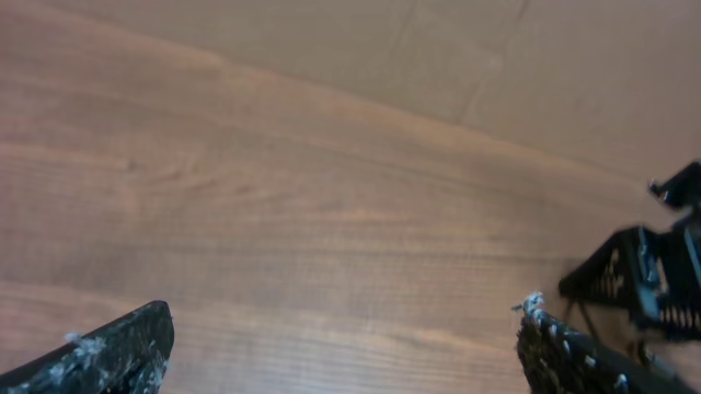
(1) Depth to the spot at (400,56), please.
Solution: approx. 50.7 cm
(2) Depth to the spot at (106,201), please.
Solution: approx. 25.9 cm
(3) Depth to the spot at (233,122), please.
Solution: approx. 38.7 cm
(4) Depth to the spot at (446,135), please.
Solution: approx. 54.1 cm
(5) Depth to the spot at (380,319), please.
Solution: approx. 26.4 cm
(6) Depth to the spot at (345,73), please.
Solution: approx. 51.6 cm
